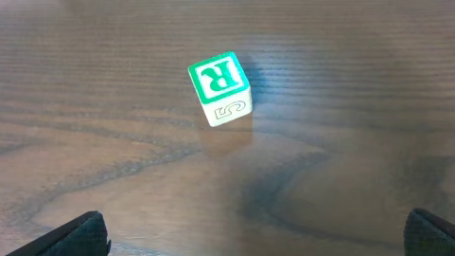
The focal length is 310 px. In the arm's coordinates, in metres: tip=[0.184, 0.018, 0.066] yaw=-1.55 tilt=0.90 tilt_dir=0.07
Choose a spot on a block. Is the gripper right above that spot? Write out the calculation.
Block: pixel (218, 79)
Where the gripper would land: (258, 253)
Gap right in the image: about -0.022 m
Gap up in the image: about 0.091 m
Image right, in the arm's axes = (cos(yaw), sin(yaw)) = (cos(-1.55), sin(-1.55)) = (0.021, -1.000)
Image up, in the arm's axes = (-sin(yaw), cos(yaw)) = (1.000, 0.021)
Move = gap right * image right + gap up * image up = -0.022 * (0.021, -1.000) + 0.091 * (1.000, 0.021) = (0.091, 0.024) m
Target = tip + move = (0.184, 0.018) + (0.091, 0.024) = (0.275, 0.042) m
Length of the move = sqrt(0.091^2 + 0.024^2) = 0.094 m
Lined up (within 0.02 m)? 0.094 >= 0.02, so no
